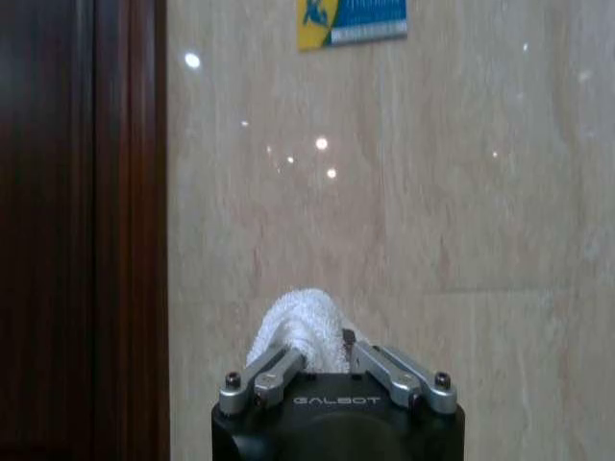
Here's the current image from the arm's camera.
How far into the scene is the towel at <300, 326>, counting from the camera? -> 17.7 centimetres.
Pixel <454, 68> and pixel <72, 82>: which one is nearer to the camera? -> Pixel <454, 68>.
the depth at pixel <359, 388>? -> 14.0 centimetres.
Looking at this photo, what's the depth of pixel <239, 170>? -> 35.7 centimetres.
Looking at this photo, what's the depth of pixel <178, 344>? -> 35.5 centimetres.
